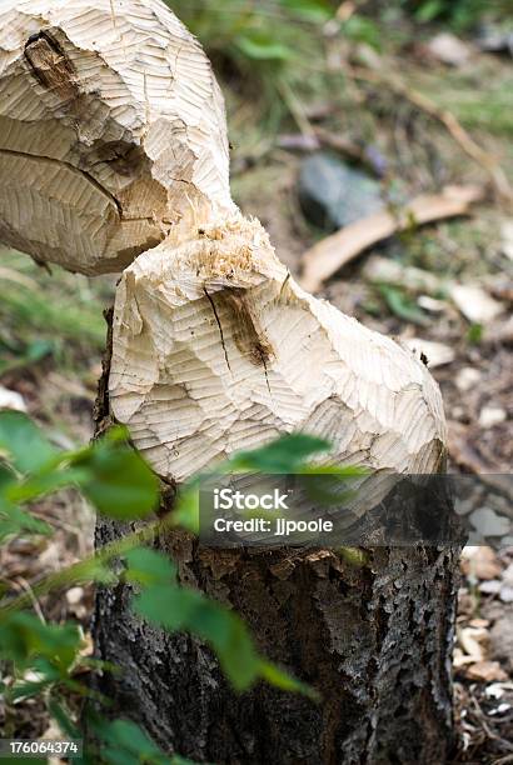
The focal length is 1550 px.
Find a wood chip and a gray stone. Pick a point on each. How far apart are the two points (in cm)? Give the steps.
Wood chip: at (382, 230), depth ≈ 172.3 cm
Gray stone: at (335, 193), depth ≈ 177.8 cm
Gap in the image plane ≈ 6.9 cm
Depth gap = 177.8 - 172.3 = 5.5 cm
Total distance = sqrt(gap in the image plane^2 + depth gap^2) = sqrt(6.9^2 + 5.5^2) = 8.8 cm
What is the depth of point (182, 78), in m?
0.900
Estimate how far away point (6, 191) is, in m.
0.916
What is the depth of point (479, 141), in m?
1.933
